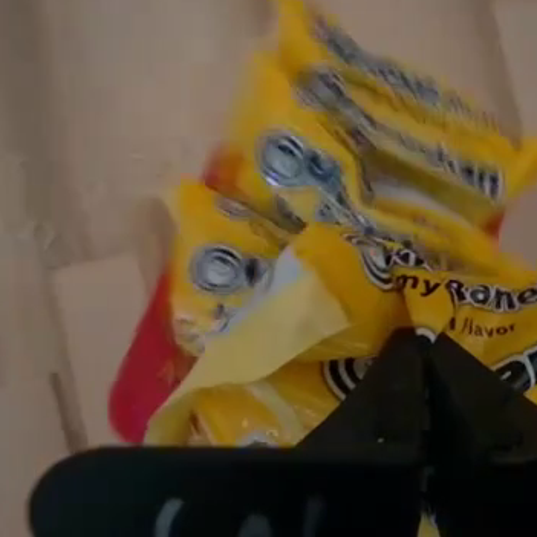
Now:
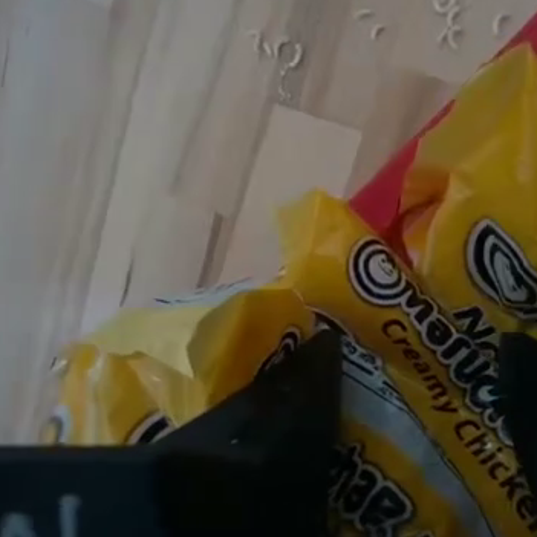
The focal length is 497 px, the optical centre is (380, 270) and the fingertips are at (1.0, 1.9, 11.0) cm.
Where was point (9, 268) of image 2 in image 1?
out of view
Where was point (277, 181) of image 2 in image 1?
[88, 318]
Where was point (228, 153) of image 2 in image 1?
[34, 323]
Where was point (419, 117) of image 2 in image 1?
[165, 222]
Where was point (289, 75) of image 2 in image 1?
[54, 245]
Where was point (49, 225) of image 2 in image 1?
out of view
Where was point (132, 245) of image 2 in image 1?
out of view
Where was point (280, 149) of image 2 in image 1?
[76, 296]
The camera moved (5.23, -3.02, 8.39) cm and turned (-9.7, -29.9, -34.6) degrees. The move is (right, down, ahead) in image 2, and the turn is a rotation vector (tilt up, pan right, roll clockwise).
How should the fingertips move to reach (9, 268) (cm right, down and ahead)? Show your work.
In image 1: out of view, so can't triangulate
Depth by eye ≈ 24.2 cm
Right of the camera ≈ -18.3 cm
Down from the camera ≈ -0.1 cm
From the fingertips = (right, down, depth) − fingertips = (-18.3, -0.1, 24.2) − (1.0, 1.9, 11.0) = (-19.3, -2.0, 13.2) cm
Between the fingers? no
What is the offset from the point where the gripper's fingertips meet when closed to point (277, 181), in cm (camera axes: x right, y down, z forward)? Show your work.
In image 1: (88, 318)
Lens distortion: small
With the camera's turn undone = (88, 318) rotated by (9.7, 29.9, 34.6) degrees = (404, 154)
Disparity in x = 404 − 277 = 127 px
Pixels from centre = 404 − 380 = 24 px
Depth = (focal length × move right − pixels from centre × move ahead) / disparity = (497 × 5.23 − 24 × 8.39) / 127 = (2599.31 − 201.36) / 127 = 2397.95 / 127 = 18.9 cm
Right of the camera = (x − centre x) × depth / focal length = (277 − 380) × 18.9 / 497 = -3.9 cm
Down from the camera = (y − centre y) × depth / focal length = (181 − 270) × 18.9 / 497 = -3.4 cm
From the fingertips = (right, down, depth) − fingertips = (-3.9, -3.4, 18.9) − (1.0, 1.9, 11.0) = (-4.9, -5.3, 7.9) cm
Between the fingers? no
